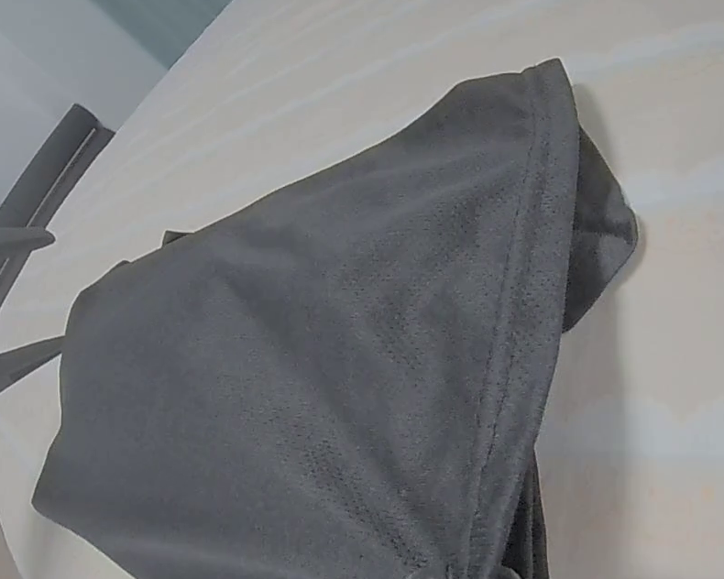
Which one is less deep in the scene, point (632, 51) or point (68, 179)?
point (632, 51)

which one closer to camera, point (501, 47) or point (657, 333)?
point (657, 333)

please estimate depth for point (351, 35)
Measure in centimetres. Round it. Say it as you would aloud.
thirty-seven centimetres

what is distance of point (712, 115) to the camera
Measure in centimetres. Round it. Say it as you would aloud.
twelve centimetres

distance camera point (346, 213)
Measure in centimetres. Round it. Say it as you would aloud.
nineteen centimetres

